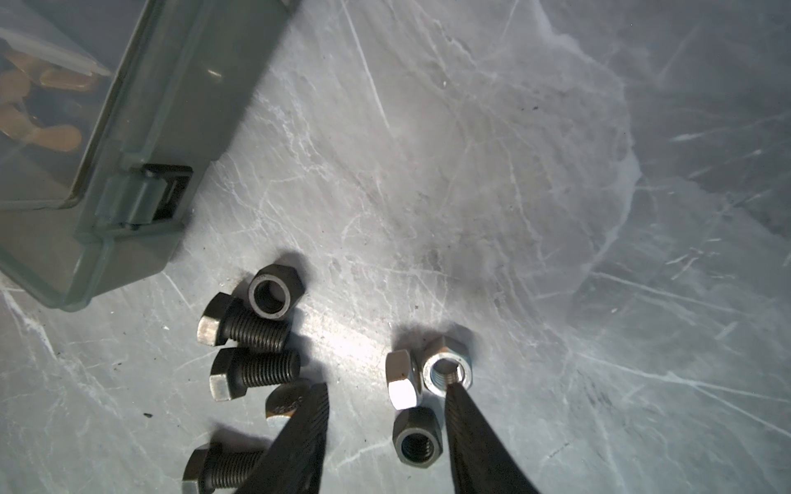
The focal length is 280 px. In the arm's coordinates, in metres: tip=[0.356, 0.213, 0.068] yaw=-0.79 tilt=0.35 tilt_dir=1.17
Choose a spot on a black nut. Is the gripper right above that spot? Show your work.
Black nut: at (276, 289)
Where the gripper would land: (397, 325)
Offset right in the image: about -0.066 m
Offset up in the image: about 0.017 m
Image right, in the arm's axes = (cos(yaw), sin(yaw)) = (cos(-0.79), sin(-0.79)) = (0.704, -0.710)
Image up, in the arm's axes = (-sin(yaw), cos(yaw)) = (0.710, 0.704)
Move = offset right * image right + offset up * image up = -0.066 * (0.704, -0.710) + 0.017 * (0.710, 0.704) = (-0.034, 0.059) m
New position = tip + move = (0.356, 0.213) + (-0.034, 0.059) = (0.322, 0.272) m
Distance to move = sqrt((-0.034)^2 + 0.059^2) = 0.068 m
Lined up (within 0.02 m)? 0.068 >= 0.02, so no
